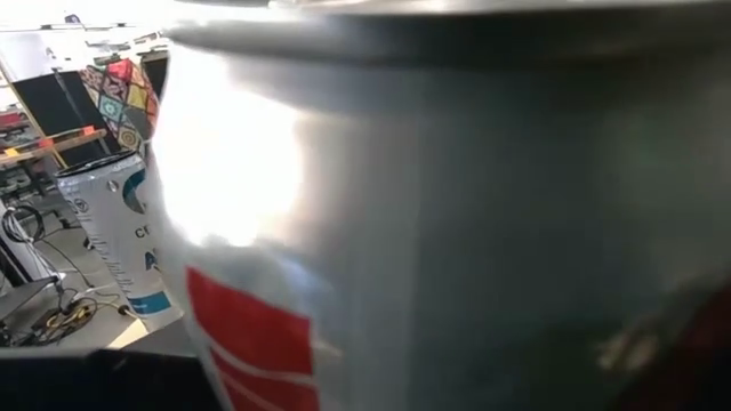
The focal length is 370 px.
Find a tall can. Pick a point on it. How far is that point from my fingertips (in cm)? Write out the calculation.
Where the fingertips would meet: at (403, 273), depth ≈ 11.0 cm
Tall can: at (99, 184), depth ≈ 25.8 cm
Ahead = object depth − fingertip depth = 25.8 − 11.0 = 14.8 cm
Right of the fingertips ≈ -19.9 cm
Down from the fingertips ≈ -3.6 cm
Distance = √(ahead² + right² + down²) = √(14.8² + (-19.9)² + (-3.6)²) = 25.1 cm
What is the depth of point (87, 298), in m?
2.54
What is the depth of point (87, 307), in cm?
243.3
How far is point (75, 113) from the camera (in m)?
4.28
